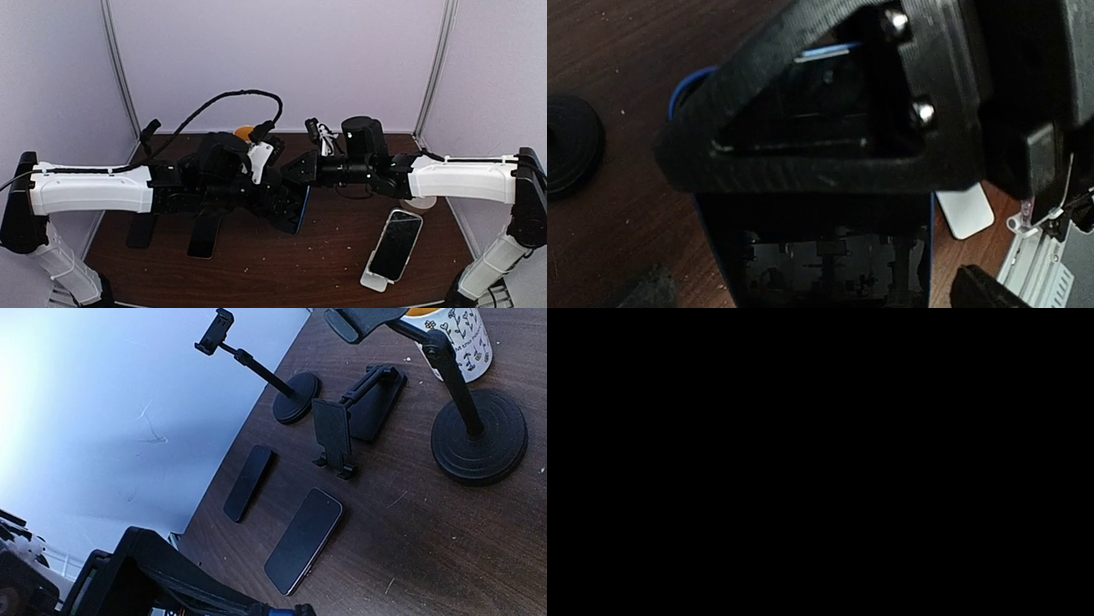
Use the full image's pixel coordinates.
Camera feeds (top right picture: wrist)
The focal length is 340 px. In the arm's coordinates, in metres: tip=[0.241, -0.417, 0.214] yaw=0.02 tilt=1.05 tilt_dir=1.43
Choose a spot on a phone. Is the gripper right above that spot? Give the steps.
Phone: at (827, 286)
Spot straight below the gripper: (801, 293)
Offset right in the picture ≈ 0.009 m
Offset up in the picture ≈ 0.003 m
Picture right, in the arm's axes = (cos(yaw), sin(yaw)) = (cos(0.02), sin(0.02)) = (1.000, 0.020)
Picture up, in the arm's axes = (-sin(yaw), cos(yaw)) = (-0.020, 1.000)
Move = offset right * picture right + offset up * picture up = 0.009 * (1.000, 0.020) + 0.003 * (-0.020, 1.000) = (0.009, 0.003) m
Goal = tip + move = (0.241, -0.417) + (0.009, 0.003) = (0.250, -0.414) m
Length of the move = sqrt(0.009^2 + 0.003^2) = 0.009 m
Lined up (within 0.02 m)? 0.009 < 0.02, so yes
